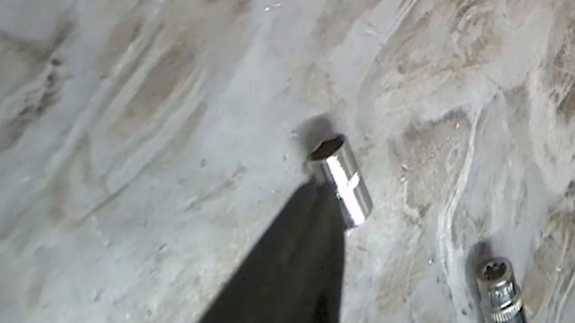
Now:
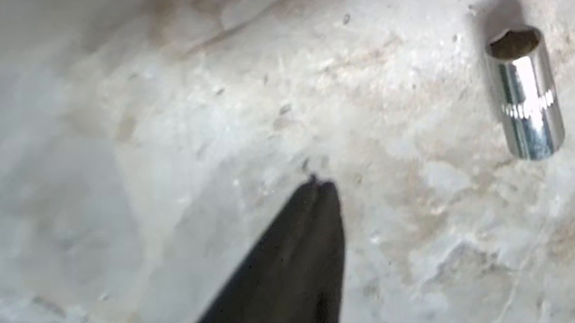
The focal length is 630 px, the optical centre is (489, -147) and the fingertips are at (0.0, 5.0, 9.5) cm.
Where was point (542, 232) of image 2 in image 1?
[371, 291]
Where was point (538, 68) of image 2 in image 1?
[346, 163]
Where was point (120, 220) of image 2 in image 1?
out of view
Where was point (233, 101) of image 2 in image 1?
[121, 249]
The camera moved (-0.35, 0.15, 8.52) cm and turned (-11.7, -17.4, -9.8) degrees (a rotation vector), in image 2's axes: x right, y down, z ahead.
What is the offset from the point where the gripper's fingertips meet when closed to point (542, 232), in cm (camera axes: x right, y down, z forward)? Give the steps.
Same point in image 1: (371, 291)
Lens distortion: small, but non-square pixels can throw off triangulation
Estimated depth ≈ 15.7 cm
Right of the camera ≈ 1.3 cm
Down from the camera ≈ 8.8 cm
Offset = (right, down, depth) - fingertips = (1.3, 8.8, 15.7) - (0.0, 5.0, 9.5) = (1.3, 3.8, 6.2) cm
Would the fingertips close on that exact spot? no
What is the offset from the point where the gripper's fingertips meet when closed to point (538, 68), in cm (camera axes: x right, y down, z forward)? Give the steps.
Same point in image 1: (346, 163)
Lens distortion: small, but non-square pixels can throw off triangulation
Estimated depth ≈ 13.5 cm
Right of the camera ≈ 1.0 cm
Down from the camera ≈ 4.3 cm
Offset = (right, down, depth) - fingertips = (1.0, 4.3, 13.5) - (0.0, 5.0, 9.5) = (1.0, -0.7, 4.0) cm
Would the fingertips close on that exact spot? no
